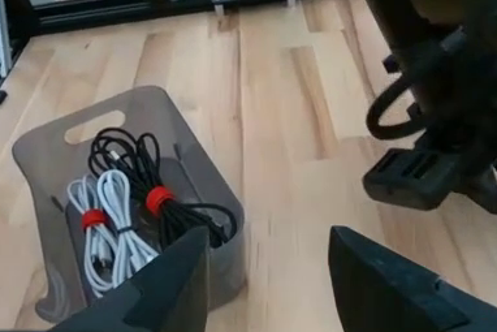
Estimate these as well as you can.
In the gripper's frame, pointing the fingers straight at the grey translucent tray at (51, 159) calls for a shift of 17.4 cm to the left and 6.5 cm down.
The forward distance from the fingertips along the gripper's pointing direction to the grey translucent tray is 25.7 cm.
